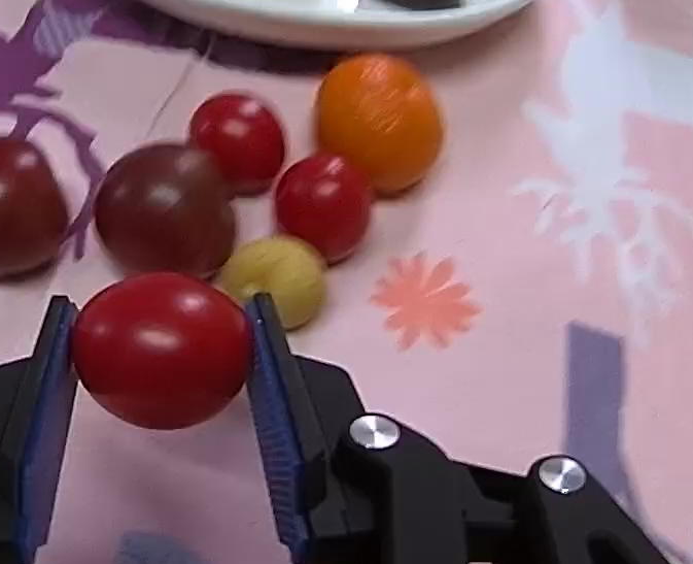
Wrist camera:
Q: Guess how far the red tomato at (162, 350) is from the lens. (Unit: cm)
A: about 10.0 cm
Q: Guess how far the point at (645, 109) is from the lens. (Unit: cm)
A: about 25.7 cm
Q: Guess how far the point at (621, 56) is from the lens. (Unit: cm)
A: about 27.7 cm
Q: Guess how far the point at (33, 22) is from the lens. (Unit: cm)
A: about 22.0 cm
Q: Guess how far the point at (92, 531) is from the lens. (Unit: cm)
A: about 14.1 cm
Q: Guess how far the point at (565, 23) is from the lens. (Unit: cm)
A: about 28.3 cm
